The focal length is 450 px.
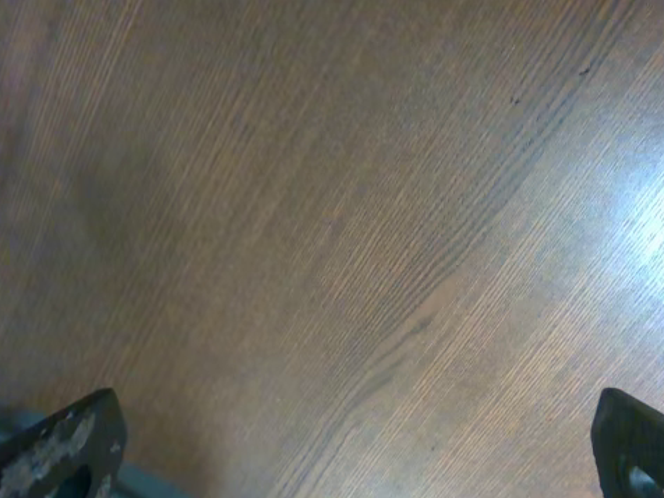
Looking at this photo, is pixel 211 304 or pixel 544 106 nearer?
pixel 544 106

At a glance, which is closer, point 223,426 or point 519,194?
point 519,194

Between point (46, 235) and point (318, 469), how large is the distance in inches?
10.77

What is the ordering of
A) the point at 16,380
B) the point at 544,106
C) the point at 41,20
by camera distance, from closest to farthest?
the point at 544,106, the point at 41,20, the point at 16,380

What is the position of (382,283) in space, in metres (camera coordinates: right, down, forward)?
(0.037, 0.025, 0.319)

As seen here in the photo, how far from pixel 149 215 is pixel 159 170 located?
0.033m

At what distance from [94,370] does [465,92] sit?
346mm

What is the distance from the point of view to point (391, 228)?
31.1 cm

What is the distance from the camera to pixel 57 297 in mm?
360

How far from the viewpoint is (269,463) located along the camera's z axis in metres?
0.362

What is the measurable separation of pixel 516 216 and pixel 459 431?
0.165 metres

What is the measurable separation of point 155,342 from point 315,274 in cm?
13.8

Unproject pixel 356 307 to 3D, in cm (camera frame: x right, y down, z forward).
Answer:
(1.8, 4.2, 32.6)

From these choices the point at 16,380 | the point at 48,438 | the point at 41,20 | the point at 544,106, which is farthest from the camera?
the point at 16,380

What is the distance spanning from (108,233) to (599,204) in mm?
346

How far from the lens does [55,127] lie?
1.092ft

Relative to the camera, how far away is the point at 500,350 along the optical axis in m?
0.316

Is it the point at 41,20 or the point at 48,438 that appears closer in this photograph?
the point at 48,438

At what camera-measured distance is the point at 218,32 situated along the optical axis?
11.91 inches

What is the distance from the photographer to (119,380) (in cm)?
36.7

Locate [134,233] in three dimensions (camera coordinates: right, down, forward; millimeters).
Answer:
(-143, -11, 340)

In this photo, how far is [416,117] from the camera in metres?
0.294

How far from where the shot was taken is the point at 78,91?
0.325 metres
